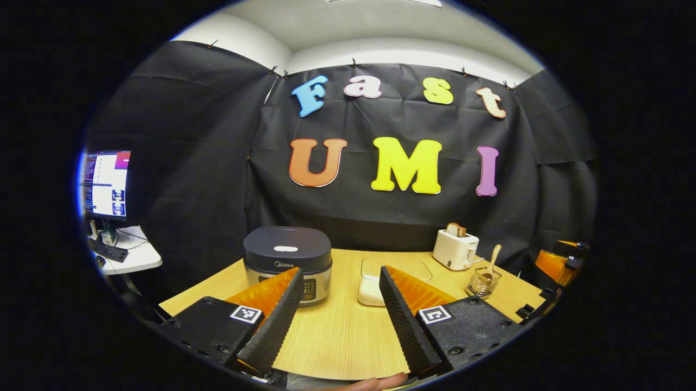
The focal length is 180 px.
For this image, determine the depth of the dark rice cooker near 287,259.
28.0 cm
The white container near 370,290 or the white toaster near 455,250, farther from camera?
the white toaster
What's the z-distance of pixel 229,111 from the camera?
70.2 cm
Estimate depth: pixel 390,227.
75.4 cm
